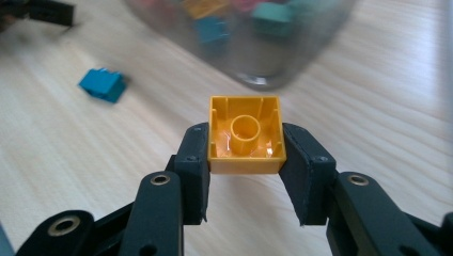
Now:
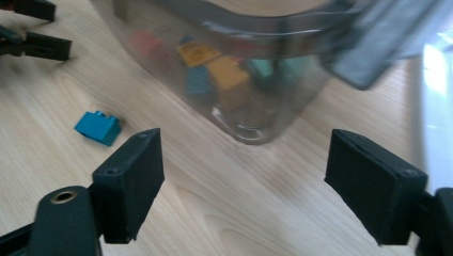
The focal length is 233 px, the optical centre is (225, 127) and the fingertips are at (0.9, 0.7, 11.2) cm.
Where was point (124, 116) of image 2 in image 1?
[129, 74]
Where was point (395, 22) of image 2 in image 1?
out of view
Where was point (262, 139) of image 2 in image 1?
[274, 85]
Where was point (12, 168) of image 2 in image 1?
[20, 128]
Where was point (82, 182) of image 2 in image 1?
[87, 138]
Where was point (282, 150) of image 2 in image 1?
[296, 96]
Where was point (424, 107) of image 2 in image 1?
out of view
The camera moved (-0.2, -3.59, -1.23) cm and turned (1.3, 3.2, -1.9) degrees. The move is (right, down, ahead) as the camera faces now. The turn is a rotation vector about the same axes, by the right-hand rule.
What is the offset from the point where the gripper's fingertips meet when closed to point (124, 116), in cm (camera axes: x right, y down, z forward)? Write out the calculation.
Match in image 1: (129, 74)
Lens distortion: small
Corrected for the turn = (129, 74) rotated by (-1.3, -3.2, 1.9) degrees = (116, 75)
Disparity in y = 75 - 116 = -41 px
Pixels from centre = 75 - 127 = -52 px
Depth = (focal length * move down - pixels from centre * move ahead) / disparity = (233 * (-3.59) - (-52) * (-1.23)) / (-41) = (-836.47 - 63.96) / (-41) = -900.43 / (-41) = 22.0 cm
Right of the camera = (x - centre x) * depth / focal length = (124 - 225) * 22.0 / 233 = -9.5 cm
Down from the camera = (y - centre y) * depth / focal length = (116 - 127) * 22.0 / 233 = -1.0 cm
From the fingertips = (right, down, depth) - fingertips = (-9.5, -1.0, 22.0) - (0.9, 0.7, 11.2) = (-10.4, -1.7, 10.8) cm
Between the fingers? no
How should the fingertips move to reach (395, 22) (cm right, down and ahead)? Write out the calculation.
Match in image 1: out of view, so can't triangulate
Estimated depth ~ 9.6 cm
Right of the camera ~ 7.1 cm
Down from the camera ~ -4.4 cm
From the fingertips = (right, down, depth) - fingertips = (7.1, -4.4, 9.6) - (0.9, 0.7, 11.2) = (6.2, -5.1, -1.6) cm
Between the fingers? no
